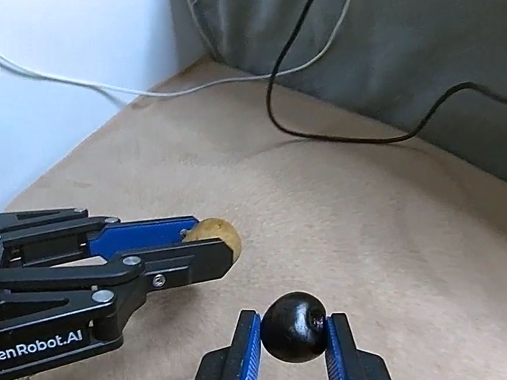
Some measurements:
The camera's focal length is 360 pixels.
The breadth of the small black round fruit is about 0.021 meters.
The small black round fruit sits 0.110 meters from the camera.
